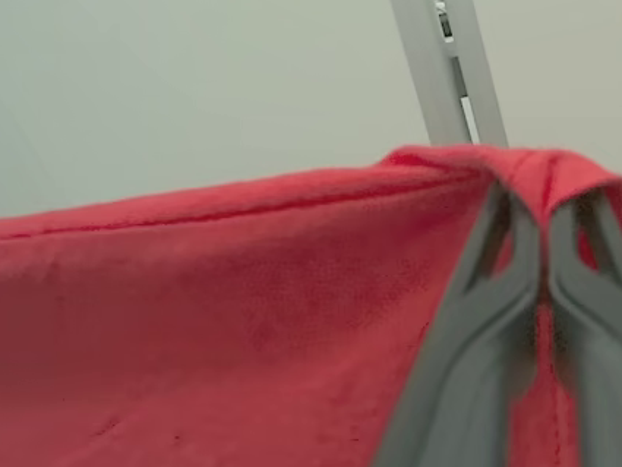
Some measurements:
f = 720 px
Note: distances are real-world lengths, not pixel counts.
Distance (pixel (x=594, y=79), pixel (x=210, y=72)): 16.7 inches
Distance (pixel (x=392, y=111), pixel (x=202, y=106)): 9.2 inches
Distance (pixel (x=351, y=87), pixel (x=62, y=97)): 15.6 inches
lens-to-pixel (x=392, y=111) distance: 28.1 inches
